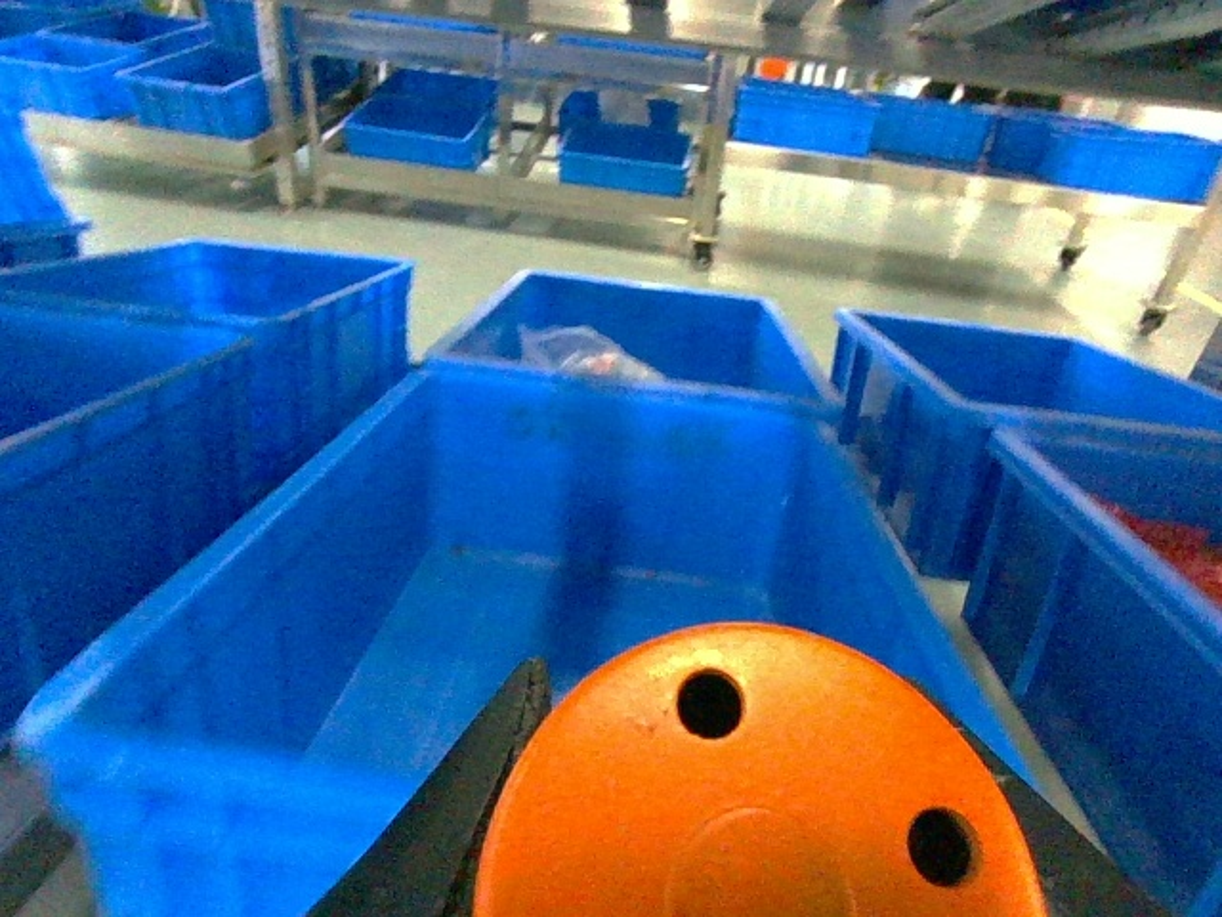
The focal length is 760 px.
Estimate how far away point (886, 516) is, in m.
0.83
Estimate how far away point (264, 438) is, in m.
0.68
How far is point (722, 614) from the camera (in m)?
0.62
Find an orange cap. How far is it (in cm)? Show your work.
Pixel: (764, 822)
Endpoints: (514, 769), (988, 769)
Span in pixels = 988 - 514 = 474 px
True span ~ 4.0 cm
Depth = focal length * true span / span in pixels = 760 * 4.0 / 474 = 6.4 cm
